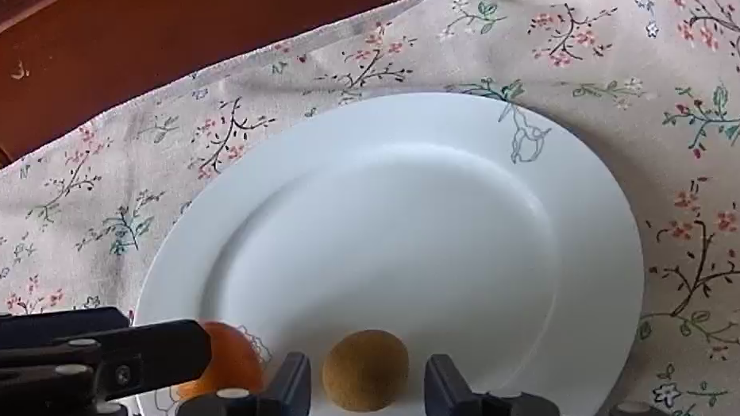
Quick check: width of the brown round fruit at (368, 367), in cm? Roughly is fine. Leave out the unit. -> 3
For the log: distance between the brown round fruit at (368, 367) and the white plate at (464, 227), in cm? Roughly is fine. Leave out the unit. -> 8
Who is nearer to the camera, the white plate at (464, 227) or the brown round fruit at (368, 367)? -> brown round fruit
